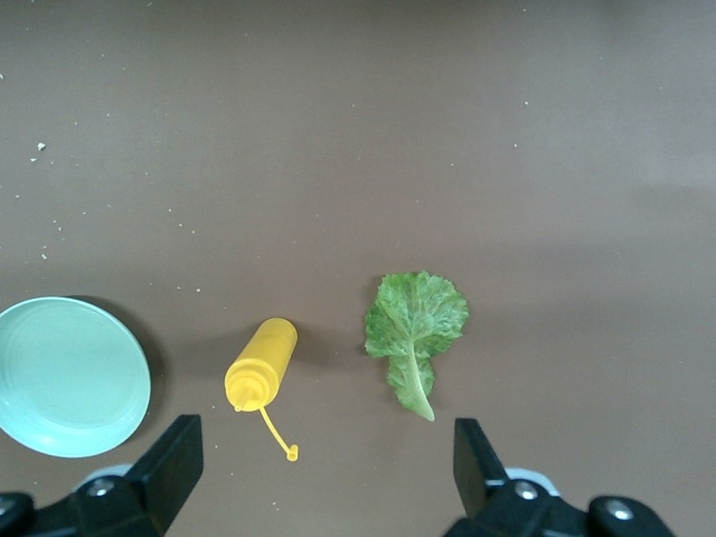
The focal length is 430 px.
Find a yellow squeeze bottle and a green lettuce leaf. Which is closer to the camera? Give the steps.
Yellow squeeze bottle: at (252, 383), depth ≈ 36.4 cm
Green lettuce leaf: at (416, 318), depth ≈ 49.4 cm
Compare the depths: 36.4 < 49.4
Answer: yellow squeeze bottle
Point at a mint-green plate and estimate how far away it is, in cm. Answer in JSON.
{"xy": [75, 385], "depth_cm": 52.0}
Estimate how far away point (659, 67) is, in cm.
46.4
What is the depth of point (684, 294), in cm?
51.1
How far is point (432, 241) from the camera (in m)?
0.497
